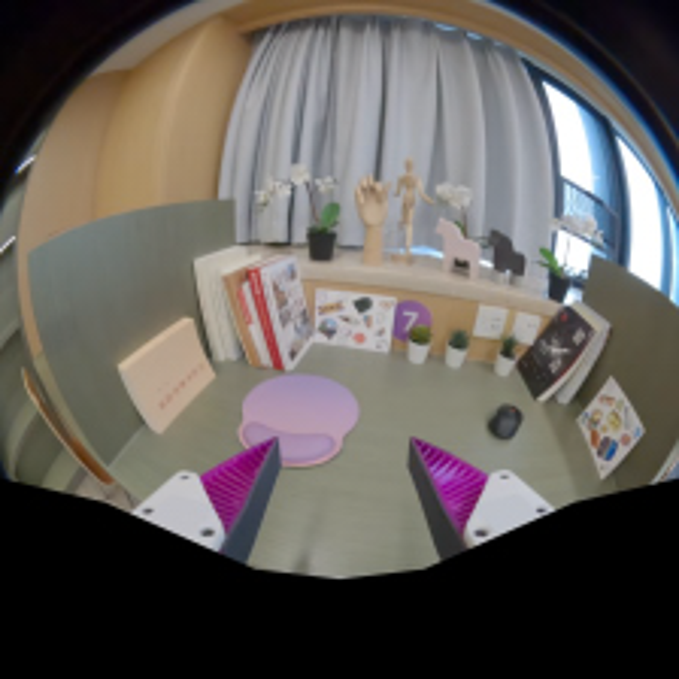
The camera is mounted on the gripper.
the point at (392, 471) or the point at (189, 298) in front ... The point at (392, 471).
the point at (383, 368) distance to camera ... 64.6 cm.
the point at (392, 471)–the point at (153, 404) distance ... 45.0 cm.
